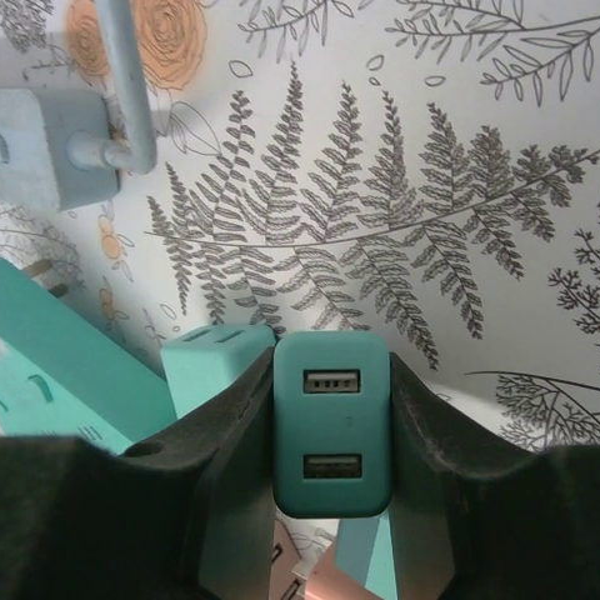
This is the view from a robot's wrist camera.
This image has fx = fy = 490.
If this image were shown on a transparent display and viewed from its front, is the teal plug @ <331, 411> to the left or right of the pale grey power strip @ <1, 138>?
Right.

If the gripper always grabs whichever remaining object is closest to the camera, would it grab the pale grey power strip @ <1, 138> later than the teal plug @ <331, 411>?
Yes.

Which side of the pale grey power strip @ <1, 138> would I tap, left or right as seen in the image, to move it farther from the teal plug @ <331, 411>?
Right.

